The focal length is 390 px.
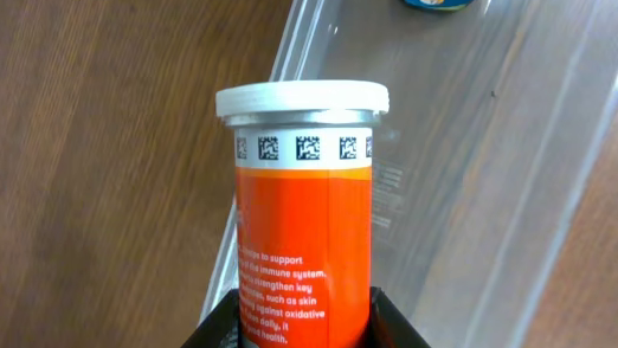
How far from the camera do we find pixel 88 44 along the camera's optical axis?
0.269m

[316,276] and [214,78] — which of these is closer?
[316,276]

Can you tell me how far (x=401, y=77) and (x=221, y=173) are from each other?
0.138 metres

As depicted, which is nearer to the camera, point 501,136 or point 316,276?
point 316,276

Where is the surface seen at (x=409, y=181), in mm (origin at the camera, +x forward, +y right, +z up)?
(258, 67, -5)

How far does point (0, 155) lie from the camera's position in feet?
0.928

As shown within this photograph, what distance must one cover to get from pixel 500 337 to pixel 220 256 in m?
0.202

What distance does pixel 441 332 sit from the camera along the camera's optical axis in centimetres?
26.5

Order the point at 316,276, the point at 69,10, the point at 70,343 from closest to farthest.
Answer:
the point at 316,276
the point at 69,10
the point at 70,343

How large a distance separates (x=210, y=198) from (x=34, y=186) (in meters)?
0.134

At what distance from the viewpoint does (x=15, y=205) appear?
28.5 cm

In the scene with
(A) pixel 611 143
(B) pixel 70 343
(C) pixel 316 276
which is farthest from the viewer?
(B) pixel 70 343

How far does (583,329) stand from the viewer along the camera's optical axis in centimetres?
25.6

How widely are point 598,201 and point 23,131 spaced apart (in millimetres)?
403

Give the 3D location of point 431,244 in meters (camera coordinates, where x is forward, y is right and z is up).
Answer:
(0.260, 0.083, -0.048)

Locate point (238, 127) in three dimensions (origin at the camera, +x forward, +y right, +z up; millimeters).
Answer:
(75, -14, 9)

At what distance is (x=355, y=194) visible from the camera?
73 millimetres

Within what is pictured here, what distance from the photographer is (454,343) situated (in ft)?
0.870

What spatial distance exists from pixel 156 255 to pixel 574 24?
32.1cm

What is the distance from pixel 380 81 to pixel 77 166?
8.83 inches

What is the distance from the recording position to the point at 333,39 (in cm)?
25.4

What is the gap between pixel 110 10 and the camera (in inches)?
10.45

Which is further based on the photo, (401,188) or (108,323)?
(108,323)
